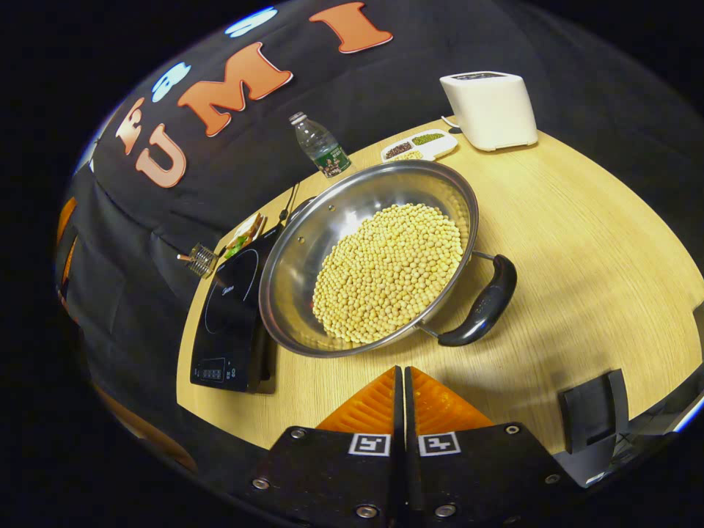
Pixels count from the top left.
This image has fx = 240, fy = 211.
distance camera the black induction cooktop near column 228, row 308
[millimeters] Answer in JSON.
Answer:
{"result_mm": 382}
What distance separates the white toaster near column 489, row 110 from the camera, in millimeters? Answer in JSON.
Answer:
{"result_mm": 231}
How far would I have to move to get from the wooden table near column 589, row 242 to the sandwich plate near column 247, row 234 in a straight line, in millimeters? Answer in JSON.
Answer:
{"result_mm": 687}
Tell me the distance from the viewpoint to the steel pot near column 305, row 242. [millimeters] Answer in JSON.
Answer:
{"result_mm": 330}
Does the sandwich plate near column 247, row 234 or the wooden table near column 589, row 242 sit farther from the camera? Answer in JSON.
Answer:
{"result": "sandwich plate"}
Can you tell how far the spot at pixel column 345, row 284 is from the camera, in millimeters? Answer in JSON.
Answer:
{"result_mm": 276}
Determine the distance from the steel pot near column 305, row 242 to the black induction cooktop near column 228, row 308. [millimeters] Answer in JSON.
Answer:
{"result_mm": 210}
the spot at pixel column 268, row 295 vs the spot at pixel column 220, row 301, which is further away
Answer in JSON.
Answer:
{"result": "spot at pixel column 220, row 301"}
